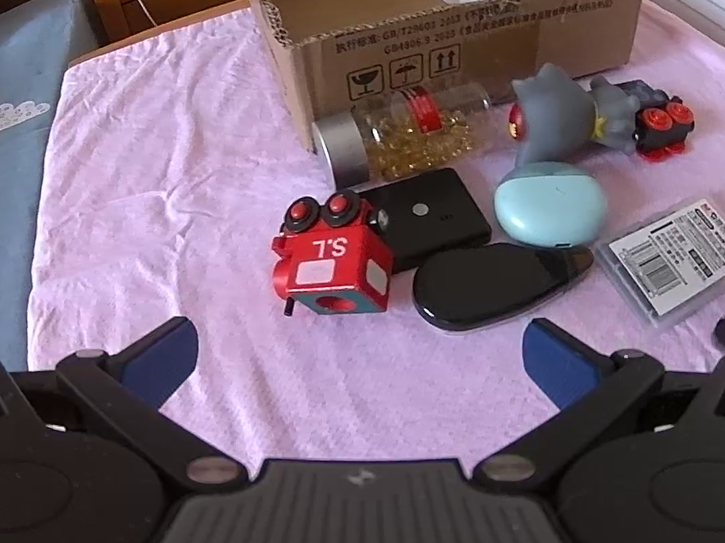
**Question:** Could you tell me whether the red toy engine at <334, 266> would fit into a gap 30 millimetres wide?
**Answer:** No.

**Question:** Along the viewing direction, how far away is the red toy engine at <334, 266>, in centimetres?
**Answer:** Estimated at 20.3 centimetres.

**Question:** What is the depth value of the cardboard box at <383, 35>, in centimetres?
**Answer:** I'd say 24.8 centimetres.

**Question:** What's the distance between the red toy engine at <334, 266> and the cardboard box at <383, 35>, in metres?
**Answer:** It comes to 0.122 metres.

